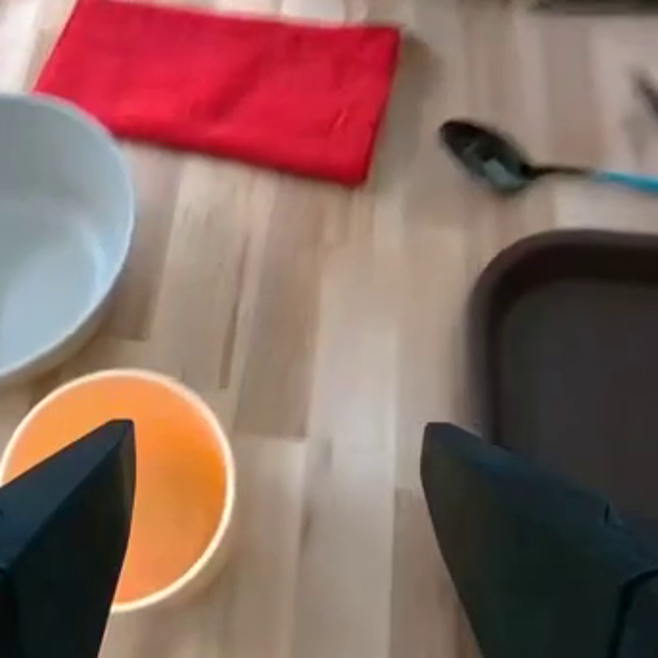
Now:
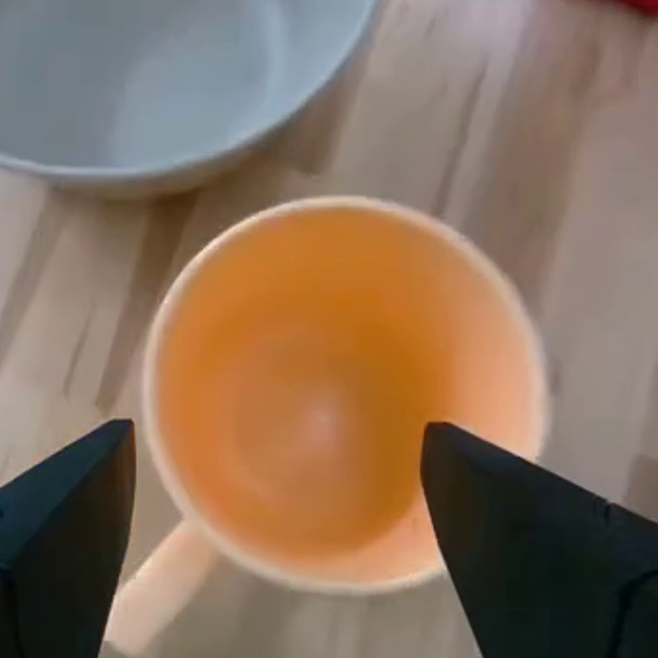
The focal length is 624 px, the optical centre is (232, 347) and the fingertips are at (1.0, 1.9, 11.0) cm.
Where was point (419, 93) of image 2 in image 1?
[205, 266]
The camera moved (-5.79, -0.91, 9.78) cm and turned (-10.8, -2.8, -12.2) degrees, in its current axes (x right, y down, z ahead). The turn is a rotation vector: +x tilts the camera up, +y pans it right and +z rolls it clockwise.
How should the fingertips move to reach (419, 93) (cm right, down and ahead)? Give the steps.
Same point in image 1: (205, 266)
Lens distortion: small
Corrected for the turn = (205, 266) rotated by (10.8, 2.8, 12.2) degrees = (266, 142)
Shift in x = 266 - 419 = -153 px
Pixels from centre = 266 - 232 = 34 px
Depth = (focal length * move right - pixels from centre * move ahead) / shift = (624 * (-5.79) - 34 * 9.78) / (-153) = (-3612.96 - 332.52) / (-153) = -3945.48 / (-153) = 25.8 cm
Right of the camera = (x - centre x) * depth / focal length = (419 - 232) * 25.8 / 624 = 7.7 cm
Down from the camera = (y - centre y) * depth / focal length = (93 - 347) * 25.8 / 624 = -10.5 cm
Offset = (right, down, depth) - fingertips = (7.7, -10.5, 25.8) - (1.0, 1.9, 11.0) = (6.7, -12.4, 14.8) cm
Would closing now pinch that exact spot? no
